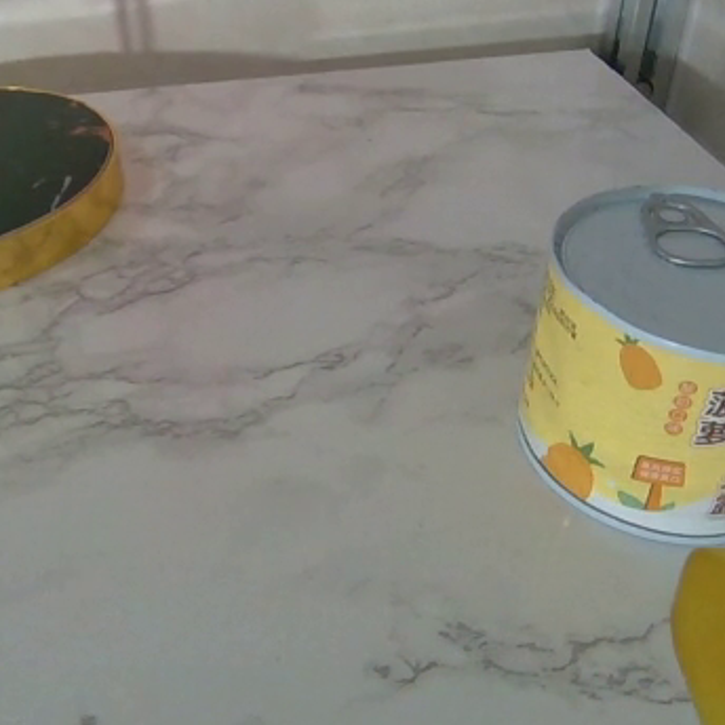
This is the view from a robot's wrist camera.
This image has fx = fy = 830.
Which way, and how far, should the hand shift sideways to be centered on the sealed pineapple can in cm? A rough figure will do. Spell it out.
Nine centimetres right.

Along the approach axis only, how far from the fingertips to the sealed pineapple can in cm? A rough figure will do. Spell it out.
Nine centimetres.

